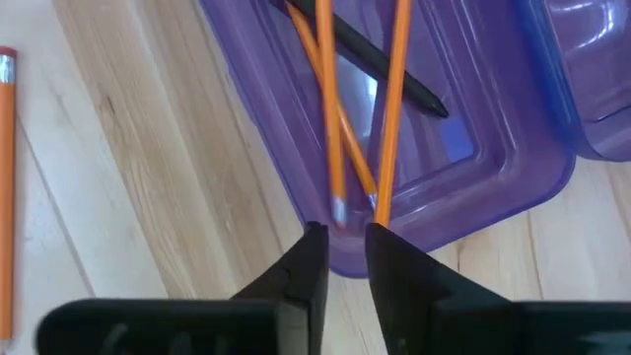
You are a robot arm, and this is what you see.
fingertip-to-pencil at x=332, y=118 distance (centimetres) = 8.9
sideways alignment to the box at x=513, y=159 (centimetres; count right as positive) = 10.5
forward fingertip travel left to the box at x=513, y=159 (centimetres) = 8.5
